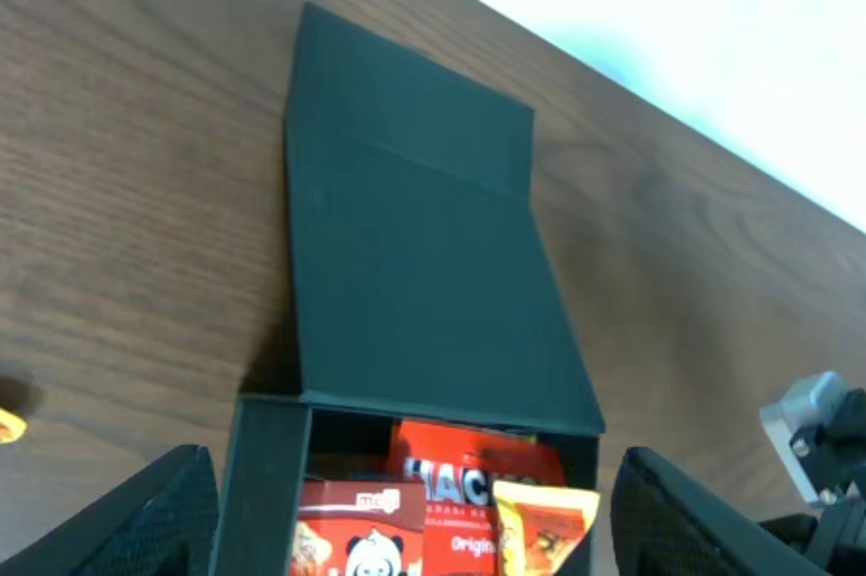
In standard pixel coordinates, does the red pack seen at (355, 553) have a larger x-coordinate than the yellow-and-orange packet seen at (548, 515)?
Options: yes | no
no
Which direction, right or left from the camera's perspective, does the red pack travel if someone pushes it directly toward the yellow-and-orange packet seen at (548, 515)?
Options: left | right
right
